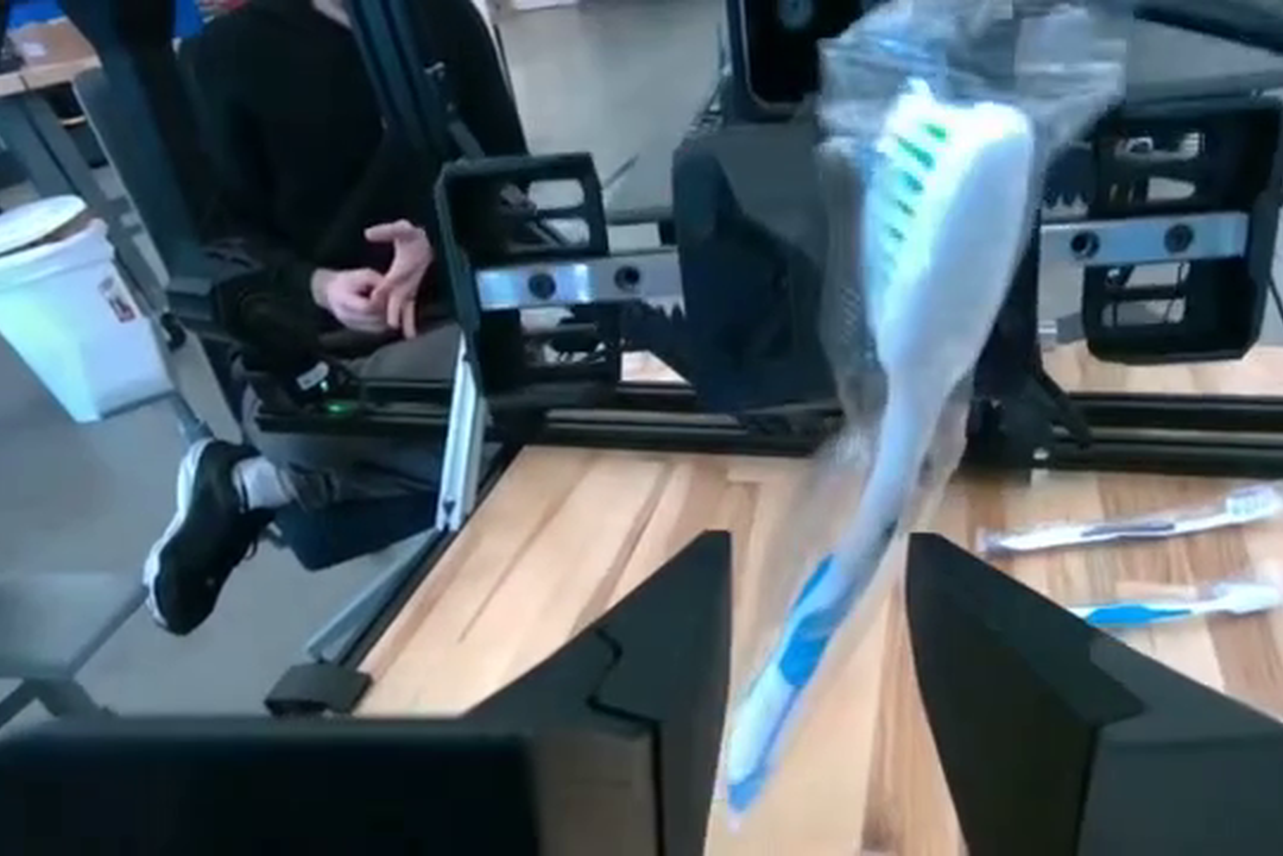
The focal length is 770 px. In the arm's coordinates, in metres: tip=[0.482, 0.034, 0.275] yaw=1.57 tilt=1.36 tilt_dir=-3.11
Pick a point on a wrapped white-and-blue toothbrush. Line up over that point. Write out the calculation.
Wrapped white-and-blue toothbrush: at (901, 357)
Where the gripper would land: below the image
Offset right in the image: about 0.010 m
Offset up in the image: about -0.006 m, ignoring height (the point only appears above the landing spot because of the viewpoint)
Image right, in the arm's axes = (cos(yaw), sin(yaw)) = (cos(1.57), sin(1.57)) = (0.001, 1.000)
Image up, in the arm's axes = (-sin(yaw), cos(yaw)) = (-1.000, 0.001)
Move = offset right * image right + offset up * image up = 0.010 * (0.001, 1.000) + (-0.006) * (-1.000, 0.001) = (0.006, 0.010) m
New position = tip + move = (0.482, 0.034) + (0.006, 0.010) = (0.488, 0.044) m
Length of the move = sqrt(0.006^2 + 0.010^2) = 0.012 m
Already lined up (within 0.02 m)? 0.012 < 0.02, so yes
